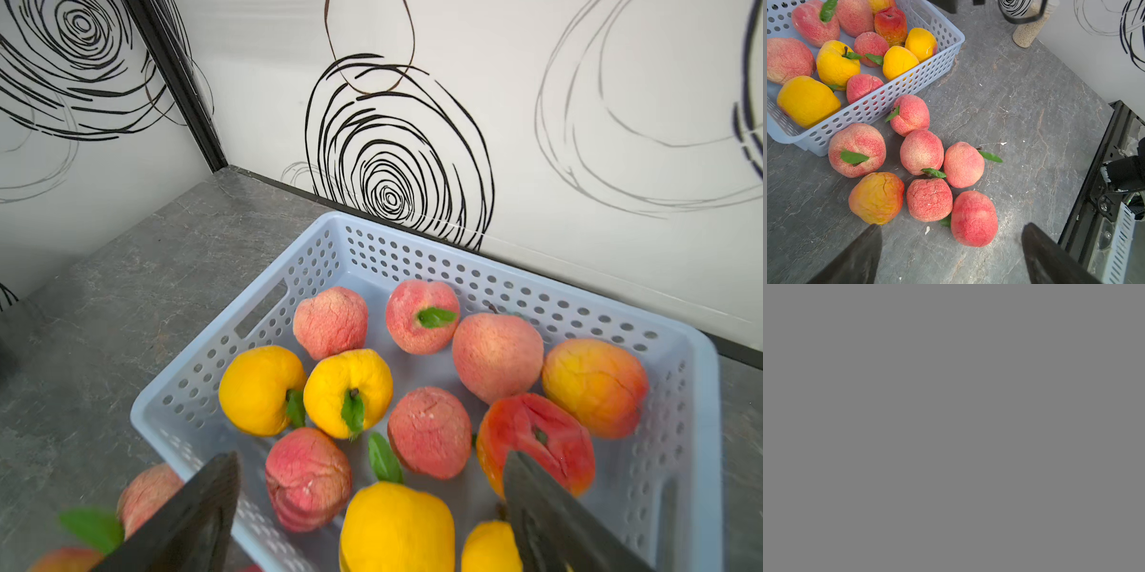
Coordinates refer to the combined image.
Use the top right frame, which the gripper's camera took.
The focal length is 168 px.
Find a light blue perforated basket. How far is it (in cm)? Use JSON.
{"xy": [892, 96], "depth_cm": 29.1}
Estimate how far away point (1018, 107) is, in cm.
42.4
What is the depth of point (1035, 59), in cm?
52.8
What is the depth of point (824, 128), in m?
0.220
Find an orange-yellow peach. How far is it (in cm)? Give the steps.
Location: (876, 196)
Opposite edges: (859, 181), (898, 213)
Size in pixels = √((898 − 859)² + (213 − 181)²) = 50 px
Physical size ≈ 6.4 cm
Depth = focal length × physical size / size in pixels = 168 × 6.4 / 50 = 21.5 cm
